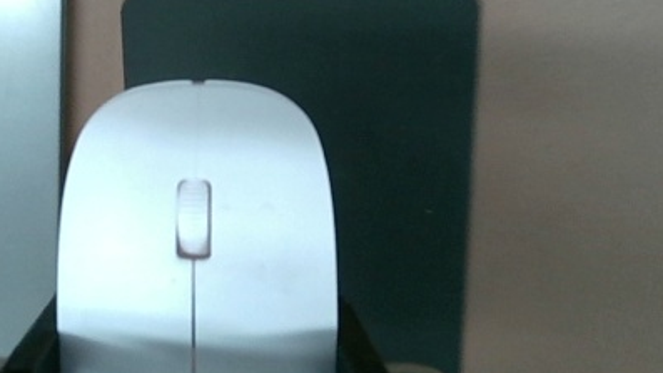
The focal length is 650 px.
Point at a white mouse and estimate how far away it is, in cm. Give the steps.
Pixel: (197, 281)
Edges: (57, 287), (336, 287)
Apparent size = 336 − 57 = 279 px
Actual size ≈ 5.7 cm
Distance = focal length × actual size / apparent size = 650 × 5.7 / 279 = 13.3 cm
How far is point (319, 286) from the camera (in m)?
0.132
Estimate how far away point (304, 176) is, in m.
0.136
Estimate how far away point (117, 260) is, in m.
0.130
